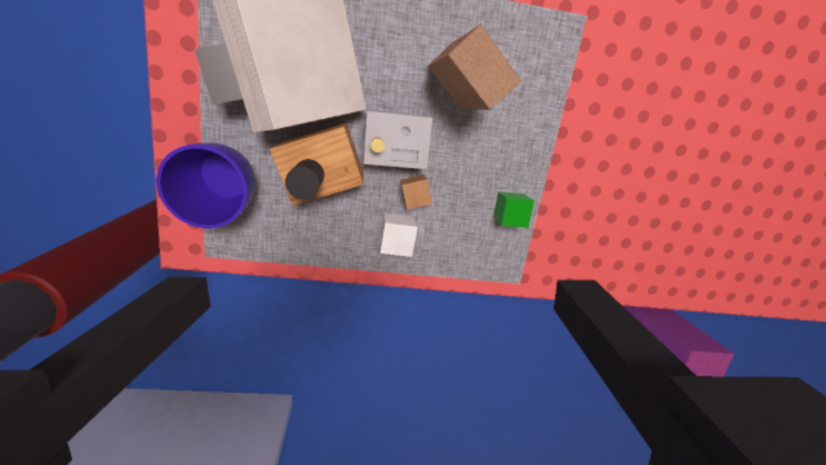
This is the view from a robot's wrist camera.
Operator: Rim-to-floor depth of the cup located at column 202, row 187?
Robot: 70 millimetres
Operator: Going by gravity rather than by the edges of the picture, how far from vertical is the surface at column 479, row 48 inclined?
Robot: 90°
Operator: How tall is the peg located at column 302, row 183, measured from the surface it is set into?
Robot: 46 millimetres
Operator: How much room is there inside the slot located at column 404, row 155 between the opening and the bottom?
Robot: 6 millimetres
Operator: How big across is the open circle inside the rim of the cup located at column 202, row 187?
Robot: 79 millimetres
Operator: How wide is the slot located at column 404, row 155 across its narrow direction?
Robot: 14 millimetres
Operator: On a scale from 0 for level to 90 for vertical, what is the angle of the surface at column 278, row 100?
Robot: 42°
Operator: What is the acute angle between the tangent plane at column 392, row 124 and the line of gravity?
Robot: 89°
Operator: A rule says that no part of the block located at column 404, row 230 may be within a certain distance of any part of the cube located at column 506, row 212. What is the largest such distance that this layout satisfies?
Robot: 105 millimetres
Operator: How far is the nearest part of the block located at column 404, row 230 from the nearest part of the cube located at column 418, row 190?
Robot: 17 millimetres
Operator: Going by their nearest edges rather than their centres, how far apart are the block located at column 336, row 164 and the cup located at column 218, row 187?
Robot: 31 millimetres
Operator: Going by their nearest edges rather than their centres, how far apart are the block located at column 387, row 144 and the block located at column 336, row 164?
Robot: 6 millimetres
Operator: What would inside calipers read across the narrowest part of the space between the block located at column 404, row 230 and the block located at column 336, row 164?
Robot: 56 millimetres
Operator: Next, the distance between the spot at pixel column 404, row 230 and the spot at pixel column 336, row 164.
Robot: 114 millimetres
